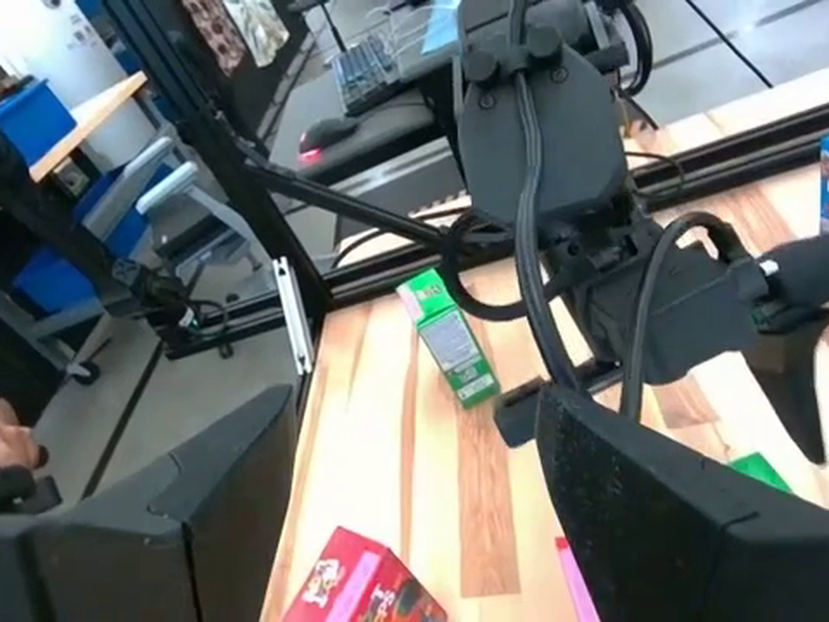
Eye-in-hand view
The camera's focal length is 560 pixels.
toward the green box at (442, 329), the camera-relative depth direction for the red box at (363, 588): farther
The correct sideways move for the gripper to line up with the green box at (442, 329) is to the right.
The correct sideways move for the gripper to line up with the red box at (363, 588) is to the left.
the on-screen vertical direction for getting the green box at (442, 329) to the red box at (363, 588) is down
